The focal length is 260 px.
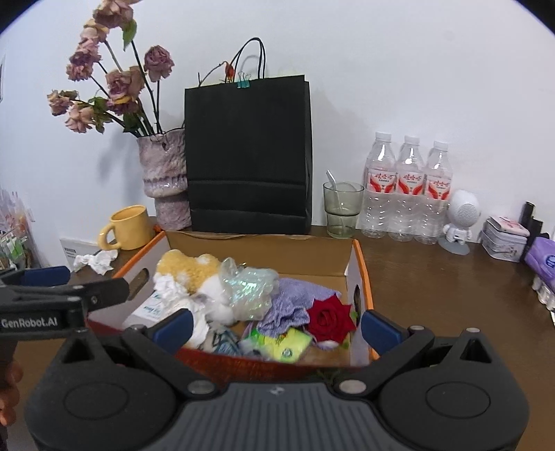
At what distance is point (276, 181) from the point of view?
1.530 feet

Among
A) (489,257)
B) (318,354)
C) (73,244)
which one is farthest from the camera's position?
(73,244)

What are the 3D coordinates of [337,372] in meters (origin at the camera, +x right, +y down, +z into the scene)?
(0.050, 0.103, 0.196)

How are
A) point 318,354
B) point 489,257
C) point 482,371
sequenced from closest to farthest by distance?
point 482,371 → point 318,354 → point 489,257

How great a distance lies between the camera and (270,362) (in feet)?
0.654

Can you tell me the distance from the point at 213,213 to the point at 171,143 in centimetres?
18.6

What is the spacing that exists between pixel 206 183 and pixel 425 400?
0.523 meters

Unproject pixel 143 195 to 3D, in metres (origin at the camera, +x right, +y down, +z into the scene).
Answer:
(-0.416, -0.169, 0.704)

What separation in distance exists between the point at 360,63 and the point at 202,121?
1.135 feet

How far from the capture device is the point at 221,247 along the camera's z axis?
42.5 cm

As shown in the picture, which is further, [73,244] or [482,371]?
[73,244]

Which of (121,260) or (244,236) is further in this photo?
(121,260)

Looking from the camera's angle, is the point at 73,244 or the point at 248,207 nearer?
the point at 248,207

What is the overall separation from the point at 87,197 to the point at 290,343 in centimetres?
95.3

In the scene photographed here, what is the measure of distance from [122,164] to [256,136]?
1.672ft

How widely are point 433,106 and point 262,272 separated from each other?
0.487 meters

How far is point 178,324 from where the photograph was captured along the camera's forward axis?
0.360 feet

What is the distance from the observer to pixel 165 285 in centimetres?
26.7

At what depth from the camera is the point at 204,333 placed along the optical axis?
27.0 cm

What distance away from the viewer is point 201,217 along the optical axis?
54.0cm

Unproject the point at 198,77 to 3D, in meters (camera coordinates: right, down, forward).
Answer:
(-0.189, -0.408, 0.492)

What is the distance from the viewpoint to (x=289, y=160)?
44.0 cm

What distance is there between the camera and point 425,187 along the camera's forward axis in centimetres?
45.7
